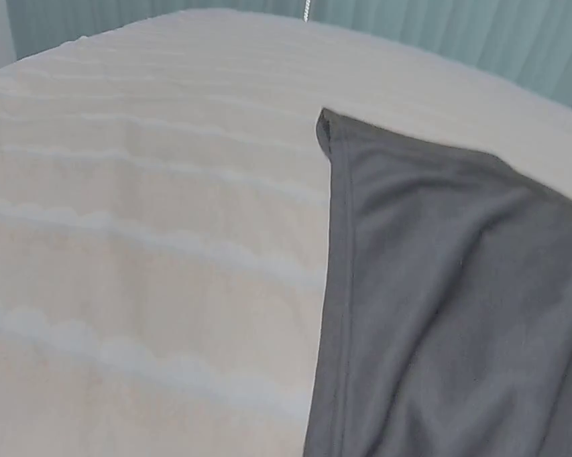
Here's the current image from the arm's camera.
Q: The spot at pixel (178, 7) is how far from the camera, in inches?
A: approx. 61 in
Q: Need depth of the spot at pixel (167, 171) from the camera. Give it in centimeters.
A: approx. 25 cm
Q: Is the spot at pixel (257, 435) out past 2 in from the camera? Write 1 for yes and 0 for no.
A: 1
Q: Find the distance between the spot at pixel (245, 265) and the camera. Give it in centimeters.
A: approx. 19 cm
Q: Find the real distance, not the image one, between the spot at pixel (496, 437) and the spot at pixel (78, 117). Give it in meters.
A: approx. 0.41 m
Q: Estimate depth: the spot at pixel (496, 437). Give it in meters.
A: approx. 0.12 m
